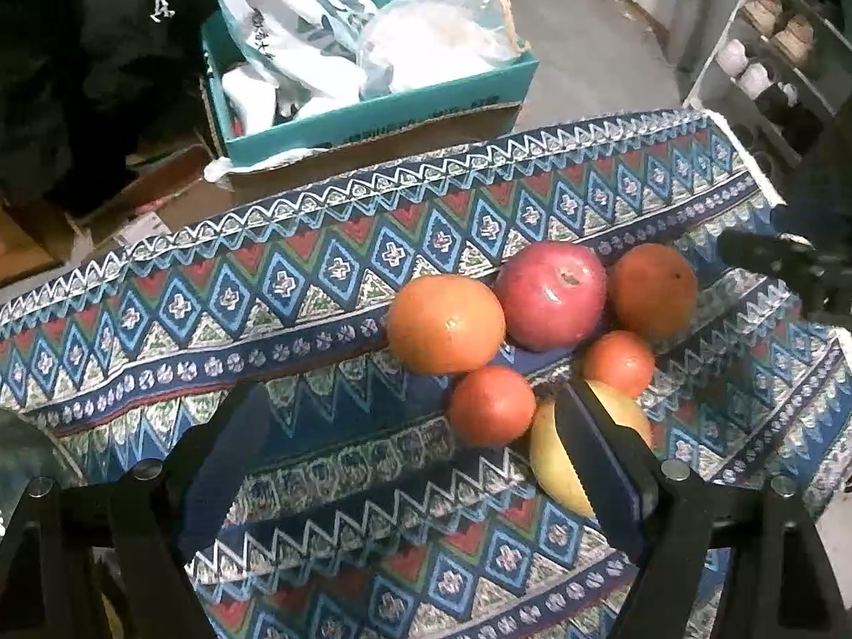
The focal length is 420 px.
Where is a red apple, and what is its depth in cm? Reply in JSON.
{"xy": [550, 295], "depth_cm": 22.1}
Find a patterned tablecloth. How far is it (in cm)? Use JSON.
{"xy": [345, 287], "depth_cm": 26.3}
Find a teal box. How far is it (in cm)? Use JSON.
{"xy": [372, 109], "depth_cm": 37.4}
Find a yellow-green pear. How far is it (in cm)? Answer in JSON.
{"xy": [550, 452], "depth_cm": 18.5}
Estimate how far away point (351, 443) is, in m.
0.221
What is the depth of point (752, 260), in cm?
13.8
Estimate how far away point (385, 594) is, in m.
0.177
